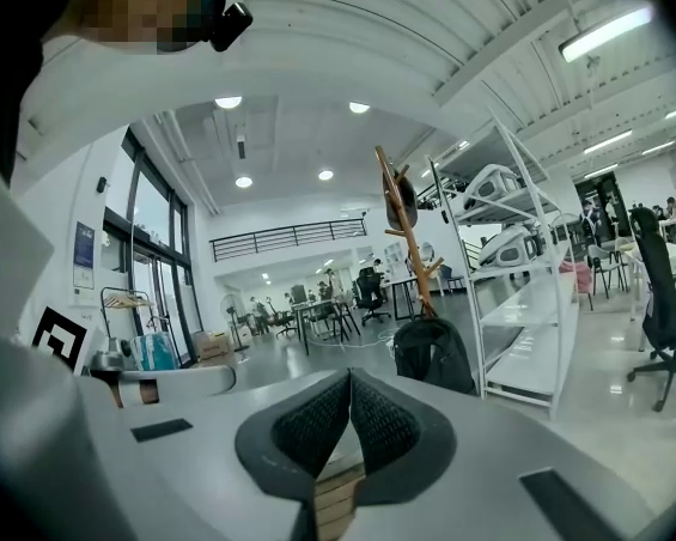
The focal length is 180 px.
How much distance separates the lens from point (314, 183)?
646.7 centimetres

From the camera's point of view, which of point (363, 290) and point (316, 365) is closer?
point (316, 365)

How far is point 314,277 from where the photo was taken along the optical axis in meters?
6.383

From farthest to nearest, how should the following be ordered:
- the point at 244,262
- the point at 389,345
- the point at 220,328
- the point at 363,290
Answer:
the point at 244,262
the point at 220,328
the point at 363,290
the point at 389,345

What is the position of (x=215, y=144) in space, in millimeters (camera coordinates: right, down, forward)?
(-3196, -3286, 3716)

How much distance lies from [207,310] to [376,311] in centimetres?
463.2

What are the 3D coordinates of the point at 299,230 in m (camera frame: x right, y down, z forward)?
(-1.396, -1.460, 6.454)

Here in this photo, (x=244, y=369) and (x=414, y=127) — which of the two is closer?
(x=244, y=369)

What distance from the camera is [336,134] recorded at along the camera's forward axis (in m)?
4.645

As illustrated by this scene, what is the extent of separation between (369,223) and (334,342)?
5189 mm

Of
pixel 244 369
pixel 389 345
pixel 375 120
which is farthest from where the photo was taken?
pixel 375 120

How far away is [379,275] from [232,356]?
12.370ft

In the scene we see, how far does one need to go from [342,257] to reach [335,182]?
296.8 centimetres

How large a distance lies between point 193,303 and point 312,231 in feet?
14.769

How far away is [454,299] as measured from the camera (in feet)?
11.139

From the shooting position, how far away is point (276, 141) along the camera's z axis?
4523 mm

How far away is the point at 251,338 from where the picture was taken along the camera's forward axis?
5.253m

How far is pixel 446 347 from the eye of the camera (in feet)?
1.586

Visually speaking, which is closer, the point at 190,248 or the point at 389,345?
the point at 389,345

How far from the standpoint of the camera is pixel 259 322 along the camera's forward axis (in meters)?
5.335

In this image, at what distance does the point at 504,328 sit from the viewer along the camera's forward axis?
4.941 ft

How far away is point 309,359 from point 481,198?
2762 millimetres

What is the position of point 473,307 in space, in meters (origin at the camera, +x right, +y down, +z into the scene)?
(0.958, 0.253, 1.068)
